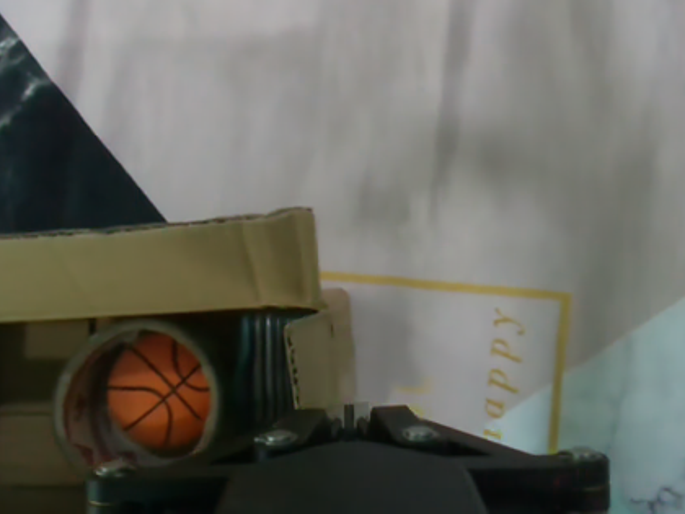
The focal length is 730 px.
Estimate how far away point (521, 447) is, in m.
0.42
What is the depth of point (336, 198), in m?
0.43
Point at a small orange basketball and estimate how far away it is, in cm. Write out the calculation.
Pixel: (159, 402)
Endpoints: (159, 335), (159, 451)
Size in pixels = 451 - 335 = 116 px
Actual size ≈ 5.9 cm
Distance from the camera = focal length × actual size / size in pixels = 730 × 5.9 / 116 = 37.1 cm
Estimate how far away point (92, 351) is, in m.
0.38
